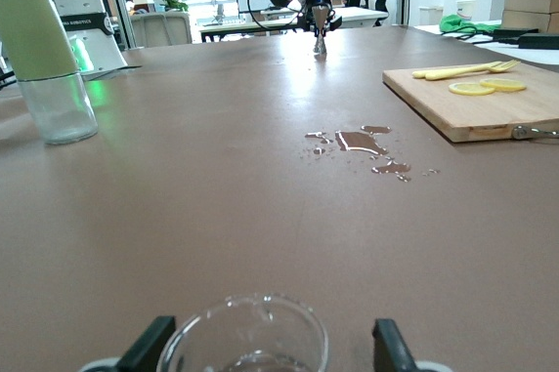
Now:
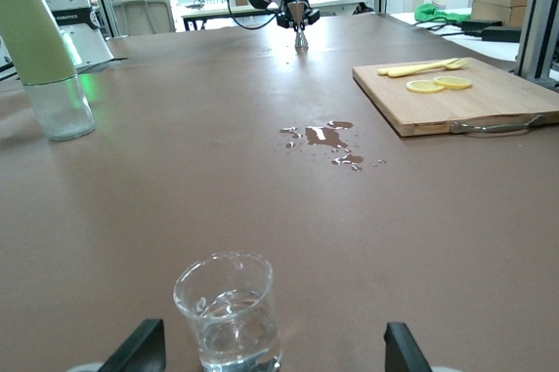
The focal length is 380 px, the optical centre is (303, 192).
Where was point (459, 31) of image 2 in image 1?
[492, 39]
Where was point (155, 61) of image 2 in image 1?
[170, 68]
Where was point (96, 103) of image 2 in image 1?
[102, 107]
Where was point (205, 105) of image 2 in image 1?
[220, 110]
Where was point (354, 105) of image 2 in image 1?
[389, 110]
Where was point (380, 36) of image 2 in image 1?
[407, 45]
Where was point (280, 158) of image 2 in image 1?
[309, 166]
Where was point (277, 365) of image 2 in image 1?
out of view
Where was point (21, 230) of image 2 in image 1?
out of view
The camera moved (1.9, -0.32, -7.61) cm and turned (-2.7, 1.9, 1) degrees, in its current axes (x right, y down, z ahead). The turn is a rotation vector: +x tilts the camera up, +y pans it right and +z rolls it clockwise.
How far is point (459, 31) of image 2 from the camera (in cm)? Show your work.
Same point in image 1: (492, 39)
Lens distortion: small
Corrected for the turn = (492, 39) rotated by (2.7, -1.9, -1) degrees = (477, 17)
Shift in x = 477 - 459 = 18 px
Pixels from centre = 477 - 303 = 174 px
Depth = (focal length * move right - pixels from centre * move ahead) / shift = (380 * 1.9 - 174 * (-7.61)) / 18 = (722 - (-1324.14)) / 18 = 2046.14 / 18 = 113.7 cm
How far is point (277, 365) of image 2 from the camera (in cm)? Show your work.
Same point in image 1: out of view, so can't triangulate
Estimated depth: about 20.6 cm
